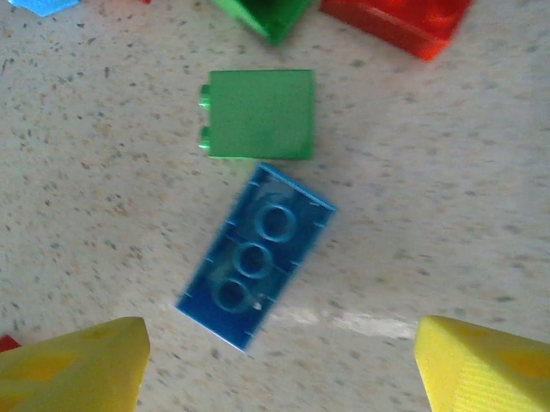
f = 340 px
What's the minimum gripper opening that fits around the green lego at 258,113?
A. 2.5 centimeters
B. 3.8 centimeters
B
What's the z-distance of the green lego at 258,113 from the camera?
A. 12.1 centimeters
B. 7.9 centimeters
A
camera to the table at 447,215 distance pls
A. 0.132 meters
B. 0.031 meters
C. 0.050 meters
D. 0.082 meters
A
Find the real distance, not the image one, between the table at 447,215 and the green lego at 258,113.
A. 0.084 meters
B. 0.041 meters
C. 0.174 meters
A
